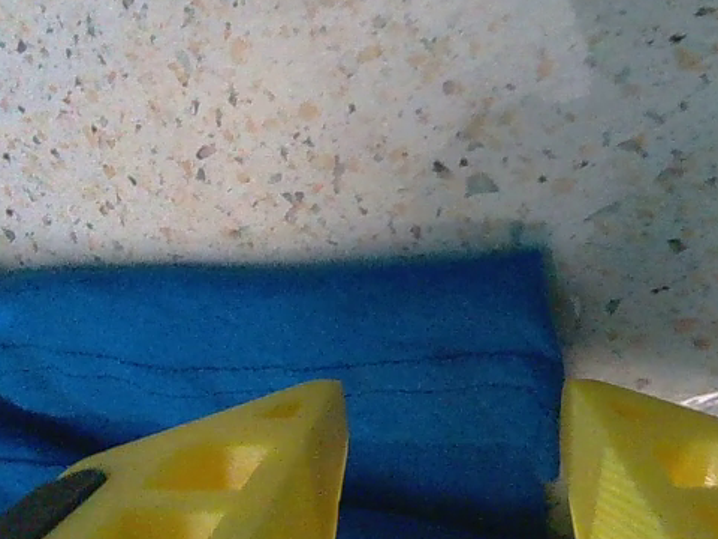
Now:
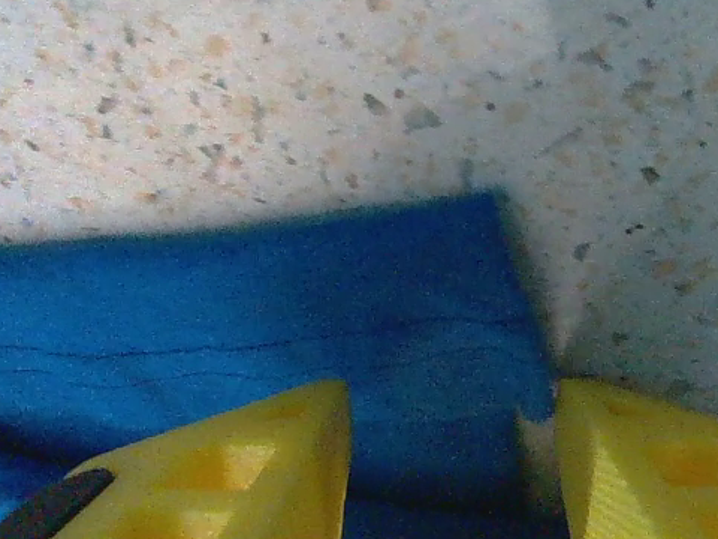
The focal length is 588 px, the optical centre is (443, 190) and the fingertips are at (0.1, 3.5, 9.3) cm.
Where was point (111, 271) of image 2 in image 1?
[190, 294]
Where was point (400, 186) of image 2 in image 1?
[458, 239]
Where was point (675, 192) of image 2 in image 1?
[697, 261]
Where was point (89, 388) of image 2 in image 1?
[160, 397]
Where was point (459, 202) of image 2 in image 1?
[510, 256]
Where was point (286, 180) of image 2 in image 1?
[357, 227]
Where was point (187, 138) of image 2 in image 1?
[273, 185]
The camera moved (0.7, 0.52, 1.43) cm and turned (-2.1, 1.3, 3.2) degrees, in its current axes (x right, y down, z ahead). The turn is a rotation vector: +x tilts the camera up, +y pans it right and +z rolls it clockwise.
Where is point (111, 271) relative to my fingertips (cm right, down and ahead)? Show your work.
In image 1: (190, 294)
Lens distortion: small
Corrected for the turn = (190, 294) rotated by (2.1, -1.3, -3.2) degrees = (181, 287)
Parallax in x = 181 − 111 = 70 px
Pixels from centre = 181 − 443 = -262 px
Depth = (focal length × move right − pixels from centre × move ahead) / parallax = (588 × 0.7 − (-262) × 1.43) / 70 = (411.6 − (-374.66)) / 70 = 786.26 / 70 = 11.2 cm
Right of the camera = (x − centre x) × depth / focal length = (111 − 443) × 11.2 / 588 = -6.3 cm
Down from the camera = (y − centre y) × depth / focal length = (271 − 190) × 11.2 / 588 = 1.5 cm
From the fingertips = (right, down, depth) − fingertips = (-6.3, 1.5, 11.2) − (0.1, 3.5, 9.3) = (-6.4, -2.0, 1.9) cm
Between the fingers? no
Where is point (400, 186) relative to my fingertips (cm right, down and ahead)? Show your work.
In image 1: (458, 239)
Lens distortion: small
Corrected for the turn = (458, 239) rotated by (2.1, -1.3, -3.2) degrees = (447, 217)
Parallax in x = 447 − 400 = 47 px
Pixels from centre = 447 − 443 = 4 px
Depth = (focal length × move right − pixels from centre × move ahead) / parallax = (588 × 0.7 − 4 × 1.43) / 47 = (411.6 − 5.72) / 47 = 405.88 / 47 = 8.6 cm
Right of the camera = (x − centre x) × depth / focal length = (400 − 443) × 8.6 / 588 = -0.6 cm
Down from the camera = (y − centre y) × depth / focal length = (186 − 190) × 8.6 / 588 = -0.1 cm
From the fingertips = (right, down, depth) − fingertips = (-0.6, -0.1, 8.6) − (0.1, 3.5, 9.3) = (-0.7, -3.6, -0.7) cm
Between the fingers? no
